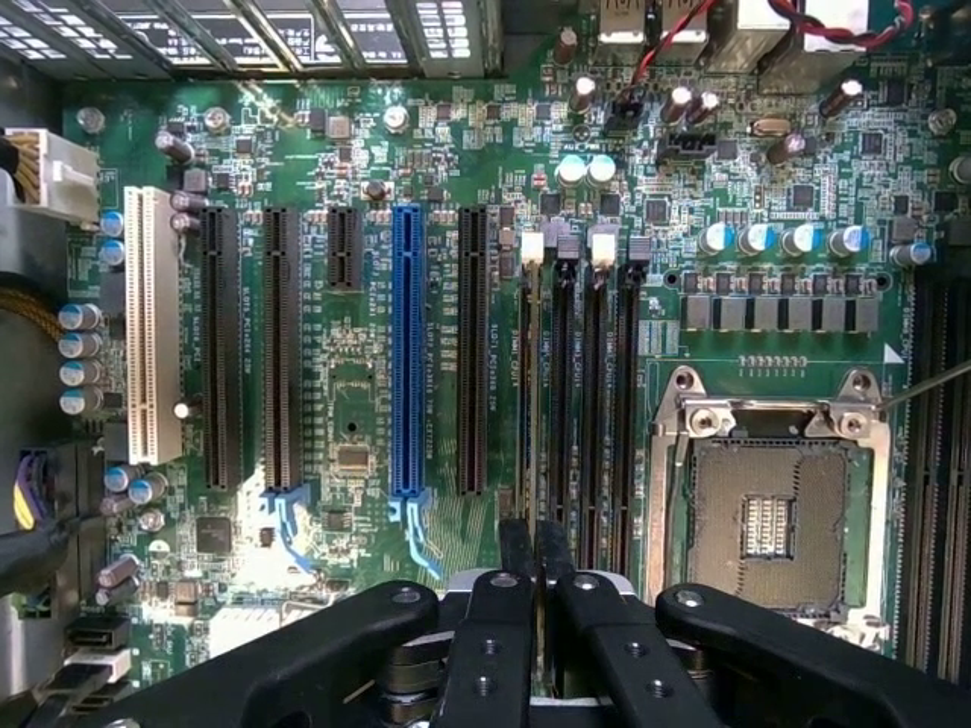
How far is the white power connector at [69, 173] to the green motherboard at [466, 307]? 127 mm
